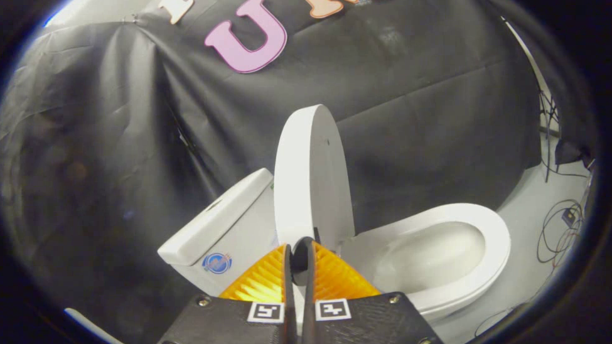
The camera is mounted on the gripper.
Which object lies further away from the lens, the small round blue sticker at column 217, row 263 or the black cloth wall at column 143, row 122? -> black cloth wall
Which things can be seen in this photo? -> A toilet, a gripper, a dark sheet, colourful letter cutouts, and some cables on the floor.
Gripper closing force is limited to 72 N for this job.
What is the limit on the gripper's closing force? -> 72 N
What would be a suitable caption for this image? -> A gripper with orange fingers in front of a white toilet against a black backdrop.
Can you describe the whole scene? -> A white toilet with its lid raised stands in front of a hanging black sheet, with large coloured letters above it. A gripper with orange fingers and black-and-white square markers reaches in from the bottom edge. Dark cables lie on the pale floor at the right.
